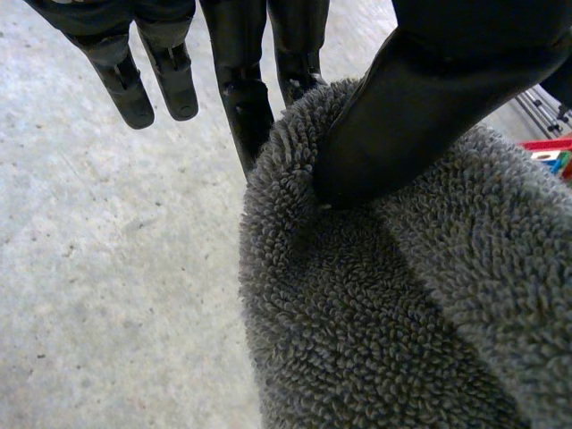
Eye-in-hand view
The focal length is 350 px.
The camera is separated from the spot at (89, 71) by 81 cm.
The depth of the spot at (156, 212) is 74 cm.
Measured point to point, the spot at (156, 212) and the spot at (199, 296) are 20 cm apart.
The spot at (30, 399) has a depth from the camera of 51 cm.
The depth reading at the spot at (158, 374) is 61 cm.
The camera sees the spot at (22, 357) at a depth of 53 cm.
